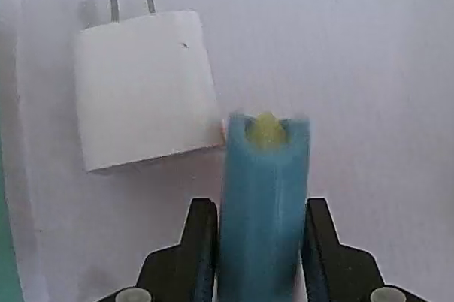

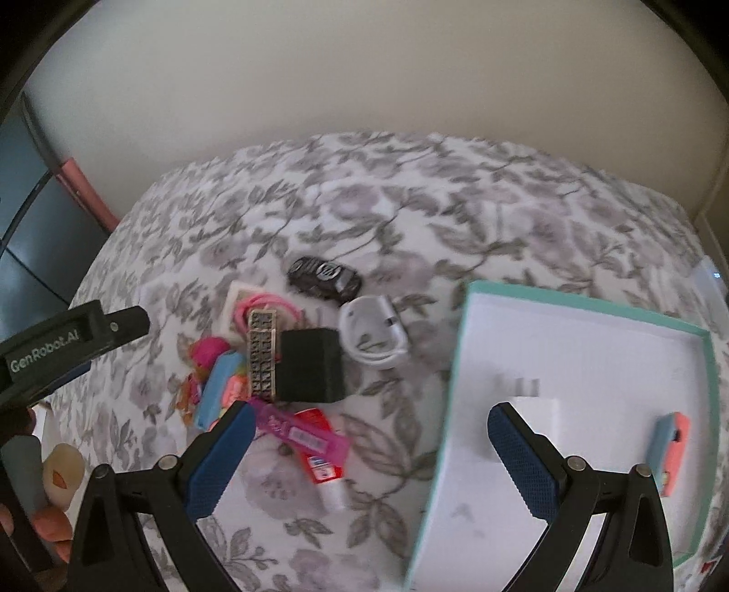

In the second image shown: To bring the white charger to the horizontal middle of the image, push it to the left.
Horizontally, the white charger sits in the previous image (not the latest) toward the left.
